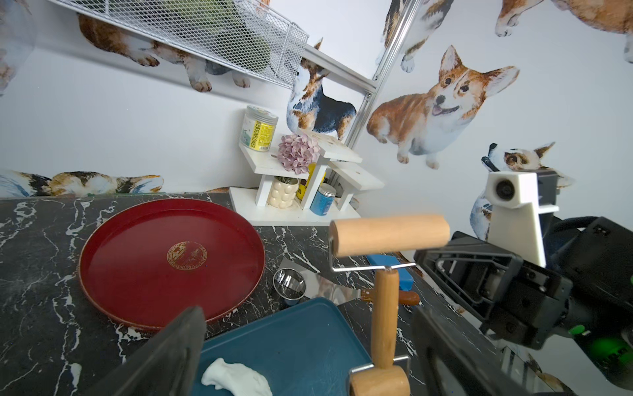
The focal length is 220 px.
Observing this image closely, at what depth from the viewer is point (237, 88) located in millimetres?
563

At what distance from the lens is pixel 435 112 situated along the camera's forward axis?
2.304 feet

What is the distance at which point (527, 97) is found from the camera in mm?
547

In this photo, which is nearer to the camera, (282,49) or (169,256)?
(169,256)

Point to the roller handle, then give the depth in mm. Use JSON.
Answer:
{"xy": [384, 319], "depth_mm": 201}

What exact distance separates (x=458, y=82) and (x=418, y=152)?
0.214 metres

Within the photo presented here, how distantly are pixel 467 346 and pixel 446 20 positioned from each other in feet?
2.903

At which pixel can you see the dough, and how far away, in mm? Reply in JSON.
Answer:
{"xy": [236, 377], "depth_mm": 296}

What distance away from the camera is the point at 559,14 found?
1.661ft

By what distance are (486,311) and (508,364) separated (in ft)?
1.686

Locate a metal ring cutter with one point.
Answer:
(289, 283)

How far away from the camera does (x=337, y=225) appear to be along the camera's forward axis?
19.2 centimetres

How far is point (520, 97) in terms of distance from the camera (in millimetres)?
557

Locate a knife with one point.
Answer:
[409,298]

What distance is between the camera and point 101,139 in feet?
1.469

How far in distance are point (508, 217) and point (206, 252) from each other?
49.3 centimetres

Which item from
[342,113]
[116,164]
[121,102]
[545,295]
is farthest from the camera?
[342,113]

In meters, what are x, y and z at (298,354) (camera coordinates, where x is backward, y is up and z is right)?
(-0.366, -0.249, -0.018)

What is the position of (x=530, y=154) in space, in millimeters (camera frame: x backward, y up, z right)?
(-545, 90, 545)

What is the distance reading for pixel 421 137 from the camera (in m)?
0.733

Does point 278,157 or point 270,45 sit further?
point 278,157
